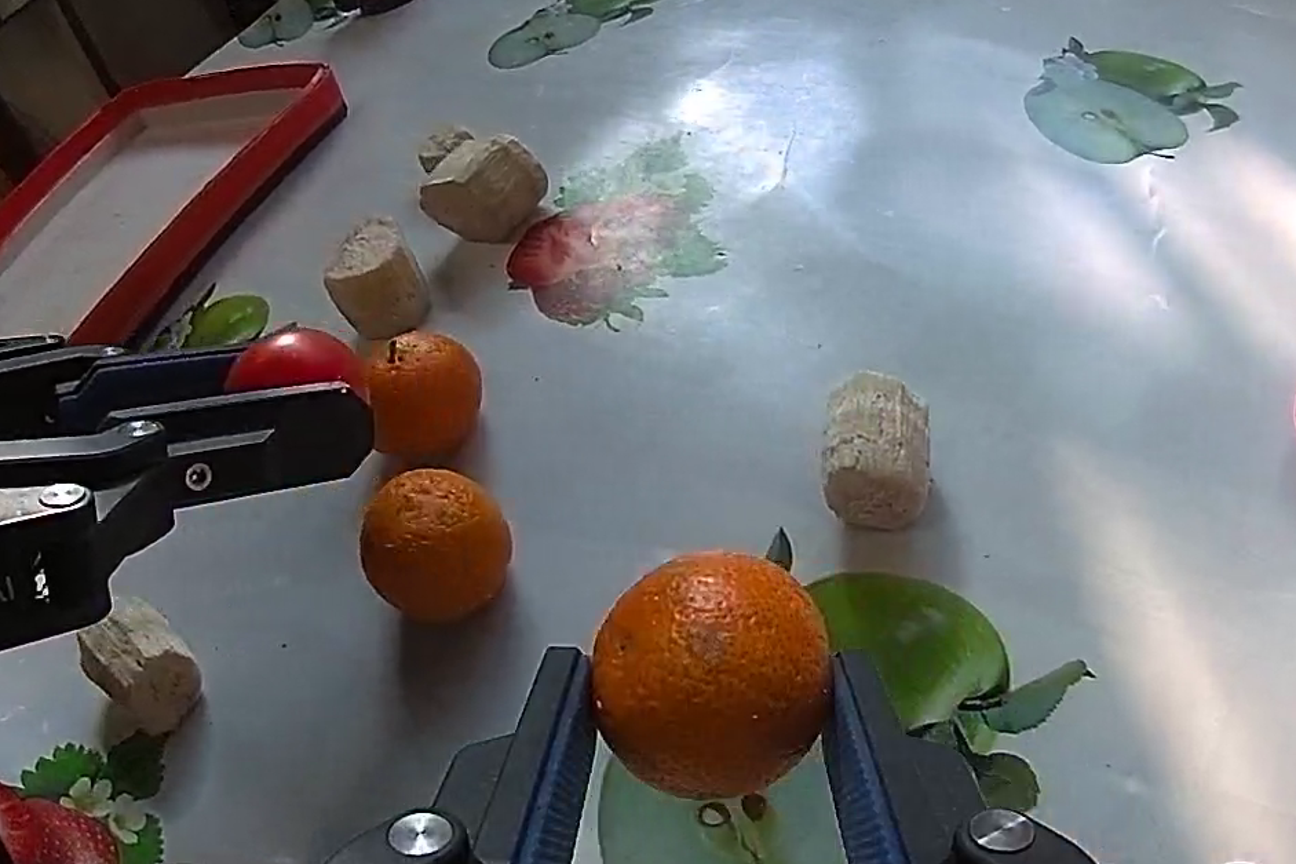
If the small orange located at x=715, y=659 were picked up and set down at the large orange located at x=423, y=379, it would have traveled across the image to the left.
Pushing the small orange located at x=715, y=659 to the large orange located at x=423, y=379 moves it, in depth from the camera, farther
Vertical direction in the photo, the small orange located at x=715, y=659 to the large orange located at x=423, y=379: up.
